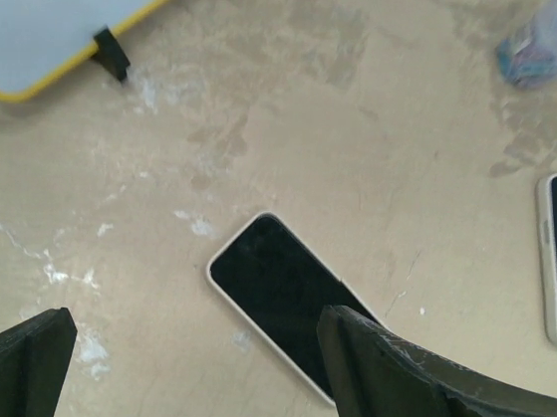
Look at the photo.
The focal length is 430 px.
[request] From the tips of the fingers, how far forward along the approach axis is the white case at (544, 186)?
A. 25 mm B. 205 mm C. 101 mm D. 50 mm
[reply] B
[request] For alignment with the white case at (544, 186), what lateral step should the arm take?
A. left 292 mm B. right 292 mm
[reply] B
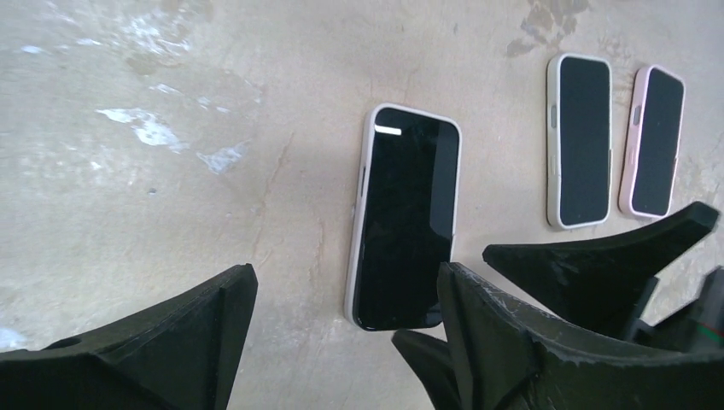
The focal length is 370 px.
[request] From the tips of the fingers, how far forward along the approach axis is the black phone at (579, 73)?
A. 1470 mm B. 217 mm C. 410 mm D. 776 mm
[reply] B
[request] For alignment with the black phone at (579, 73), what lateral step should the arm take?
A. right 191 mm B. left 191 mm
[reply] A
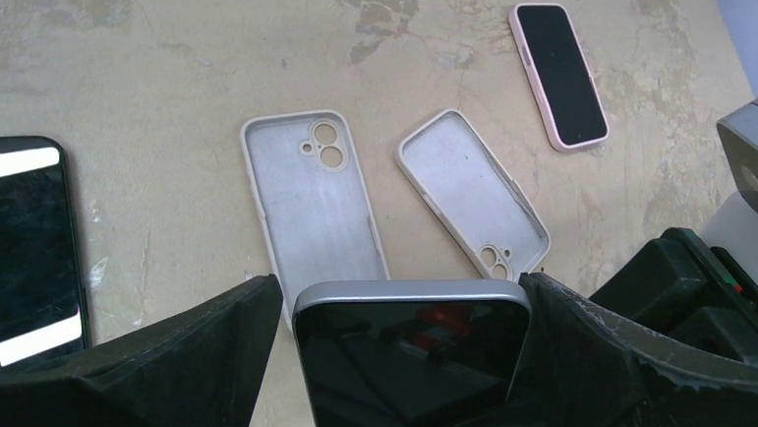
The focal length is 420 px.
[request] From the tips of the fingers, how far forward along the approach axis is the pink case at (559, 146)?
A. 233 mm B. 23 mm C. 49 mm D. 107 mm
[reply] A
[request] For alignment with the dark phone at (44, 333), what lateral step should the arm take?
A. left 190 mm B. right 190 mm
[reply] A
